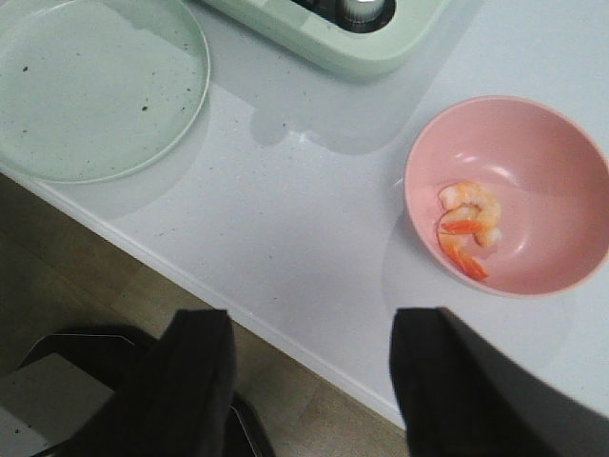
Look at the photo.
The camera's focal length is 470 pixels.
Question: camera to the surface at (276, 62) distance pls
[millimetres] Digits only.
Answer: 385

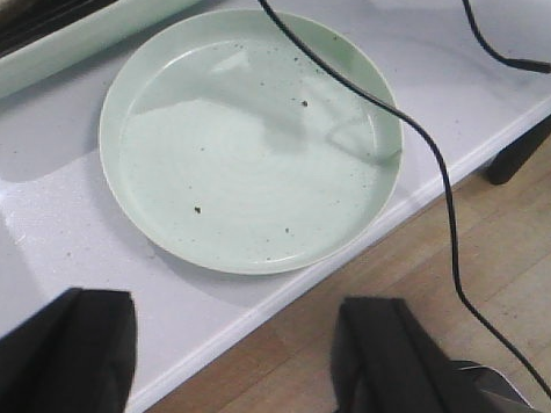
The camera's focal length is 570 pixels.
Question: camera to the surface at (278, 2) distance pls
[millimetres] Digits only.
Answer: 414

